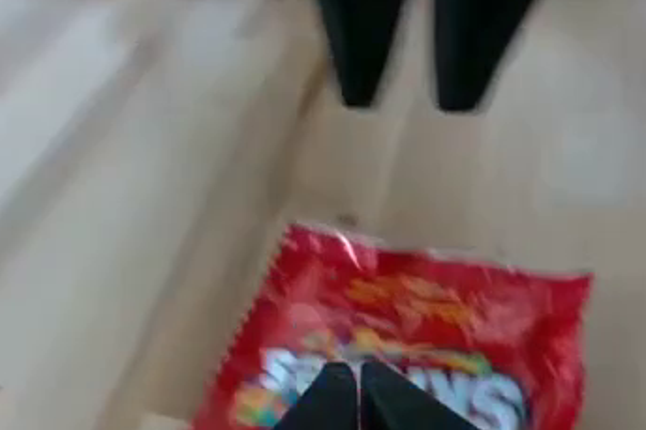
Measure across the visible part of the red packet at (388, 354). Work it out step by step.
Actual size ≈ 8.1 cm
Edge pixels: (233, 343), (581, 368)
Size in the image = sqrt((581 - 233)^2 + (368 - 343)^2) = 349 px
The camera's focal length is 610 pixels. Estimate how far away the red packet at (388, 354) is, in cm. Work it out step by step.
Distance = focal length * actual size / size in the image = 610 * 8.1 / 349 = 14.2 cm
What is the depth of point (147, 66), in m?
0.262
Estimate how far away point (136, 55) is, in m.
0.269
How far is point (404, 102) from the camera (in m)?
0.222
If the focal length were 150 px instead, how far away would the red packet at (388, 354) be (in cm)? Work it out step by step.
Distance = focal length * actual size / size in the image = 150 * 8.1 / 349 = 3.5 cm
